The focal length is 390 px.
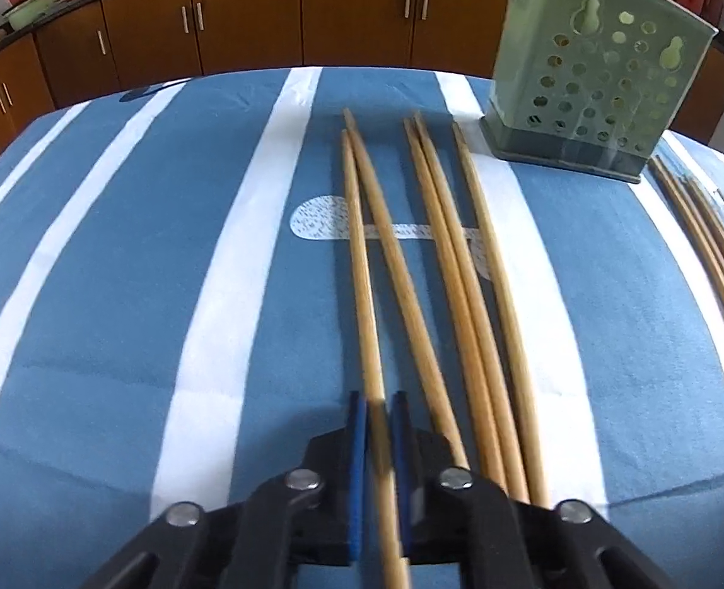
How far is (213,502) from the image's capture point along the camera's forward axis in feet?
0.35

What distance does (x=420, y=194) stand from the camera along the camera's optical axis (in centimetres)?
20.1

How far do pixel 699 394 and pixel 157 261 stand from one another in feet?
0.89

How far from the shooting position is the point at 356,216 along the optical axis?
182 millimetres

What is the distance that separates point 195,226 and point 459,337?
0.452ft

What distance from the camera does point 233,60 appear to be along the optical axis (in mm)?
1160

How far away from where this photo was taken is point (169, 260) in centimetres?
16.9

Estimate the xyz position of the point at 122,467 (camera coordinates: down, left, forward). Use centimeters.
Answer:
(6.1, 8.7, 11.0)

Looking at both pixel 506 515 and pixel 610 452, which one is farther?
pixel 610 452

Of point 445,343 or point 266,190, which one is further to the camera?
point 266,190

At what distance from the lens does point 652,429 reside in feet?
0.39

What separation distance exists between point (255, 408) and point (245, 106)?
0.24 metres

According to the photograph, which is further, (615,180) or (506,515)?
(615,180)

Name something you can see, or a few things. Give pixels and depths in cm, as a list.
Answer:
- green holder [594, 82]: 17.7 cm
- chopstick [363, 302]: 15.2 cm

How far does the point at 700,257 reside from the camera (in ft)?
0.61

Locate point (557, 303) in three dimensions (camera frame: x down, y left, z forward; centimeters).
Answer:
(0.4, -8.8, 15.9)

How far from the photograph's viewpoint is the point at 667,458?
0.11 metres

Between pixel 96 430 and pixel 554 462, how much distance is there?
0.17 metres
